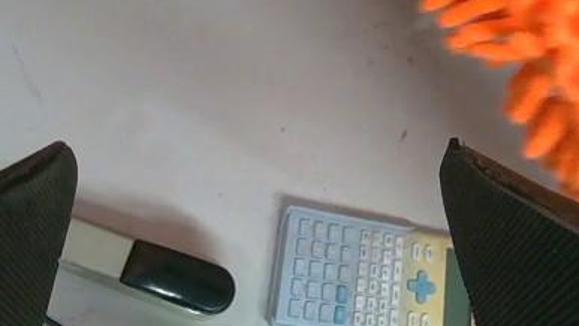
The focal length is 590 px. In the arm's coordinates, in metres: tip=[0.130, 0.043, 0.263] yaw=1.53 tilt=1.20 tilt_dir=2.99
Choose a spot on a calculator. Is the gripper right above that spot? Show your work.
Calculator: pixel (368, 278)
Spot straight below the gripper: (153, 228)
Gap right in the image ≈ 0.144 m
Gap up in the image ≈ -0.032 m
Image right, in the arm's axes = (cos(yaw), sin(yaw)) = (cos(1.53), sin(1.53)) = (0.041, 0.999)
Image up, in the arm's axes = (-sin(yaw), cos(yaw)) = (-0.999, 0.041)
Move = gap right × image right + gap up × image up = 0.144 × (0.041, 0.999) + (-0.032) × (-0.999, 0.041) = (0.038, 0.143) m
Goal = tip + move = (0.130, 0.043) + (0.038, 0.143) = (0.168, 0.186) m
Length of the move = √(0.038² + 0.143²) = 0.148 m
Lined up (within 0.02 m)? 0.148 ≥ 0.02, so no
